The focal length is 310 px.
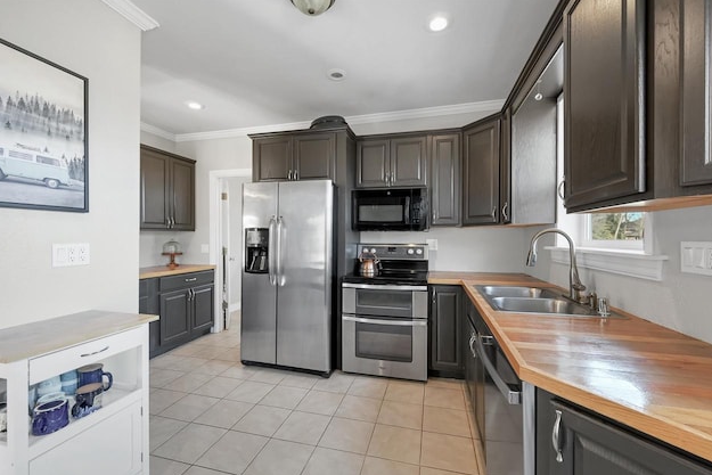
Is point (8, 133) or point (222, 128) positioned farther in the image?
point (222, 128)

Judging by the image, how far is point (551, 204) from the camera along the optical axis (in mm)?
2383

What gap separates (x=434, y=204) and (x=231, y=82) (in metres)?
2.20

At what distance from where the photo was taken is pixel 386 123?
11.4 feet

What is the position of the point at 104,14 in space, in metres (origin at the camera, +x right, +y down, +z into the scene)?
(-1.42, -1.26, 1.74)

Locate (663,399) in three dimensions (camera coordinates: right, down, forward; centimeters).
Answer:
(71, 37, 70)

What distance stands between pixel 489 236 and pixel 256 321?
251 cm

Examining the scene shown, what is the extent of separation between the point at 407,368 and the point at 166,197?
330 centimetres

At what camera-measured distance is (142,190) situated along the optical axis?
10.9 ft

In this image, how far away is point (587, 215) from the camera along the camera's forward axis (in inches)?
83.4

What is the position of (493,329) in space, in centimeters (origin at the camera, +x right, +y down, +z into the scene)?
(59, 39, 131)

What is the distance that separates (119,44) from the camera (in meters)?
1.81

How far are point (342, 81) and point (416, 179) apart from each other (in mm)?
1145

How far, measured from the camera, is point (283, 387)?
2601 mm

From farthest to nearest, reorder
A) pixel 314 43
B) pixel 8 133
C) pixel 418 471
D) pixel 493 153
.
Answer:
pixel 493 153, pixel 314 43, pixel 418 471, pixel 8 133

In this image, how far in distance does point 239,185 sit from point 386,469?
462cm

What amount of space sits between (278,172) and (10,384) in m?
2.50

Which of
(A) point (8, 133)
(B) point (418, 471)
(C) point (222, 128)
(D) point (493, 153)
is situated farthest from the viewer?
(C) point (222, 128)

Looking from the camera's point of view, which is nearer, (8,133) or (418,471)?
(8,133)

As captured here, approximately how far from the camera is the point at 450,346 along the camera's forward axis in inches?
106

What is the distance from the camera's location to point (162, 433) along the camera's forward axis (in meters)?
1.96

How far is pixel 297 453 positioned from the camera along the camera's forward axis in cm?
179

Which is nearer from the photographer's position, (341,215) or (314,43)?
(314,43)
